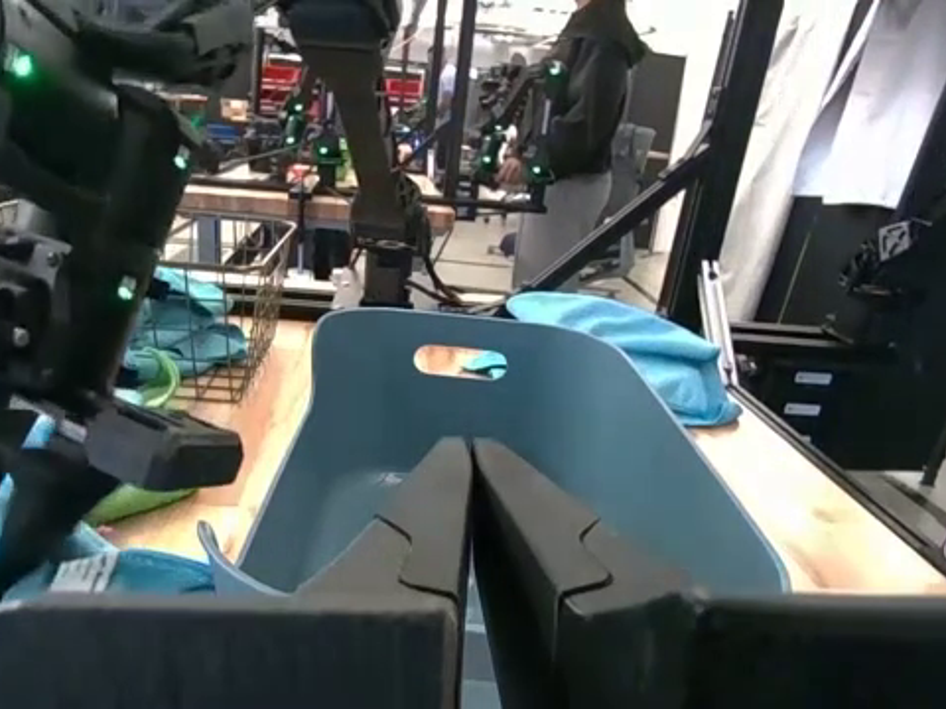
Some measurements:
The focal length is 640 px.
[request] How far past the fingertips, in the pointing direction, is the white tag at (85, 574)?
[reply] Approximately 12.8 centimetres
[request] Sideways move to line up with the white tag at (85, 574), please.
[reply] Left 15.3 centimetres
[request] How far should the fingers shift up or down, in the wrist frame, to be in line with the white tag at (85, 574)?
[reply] Down 12.4 centimetres
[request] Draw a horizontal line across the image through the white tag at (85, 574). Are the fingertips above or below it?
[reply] Above
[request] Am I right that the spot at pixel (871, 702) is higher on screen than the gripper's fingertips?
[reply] No
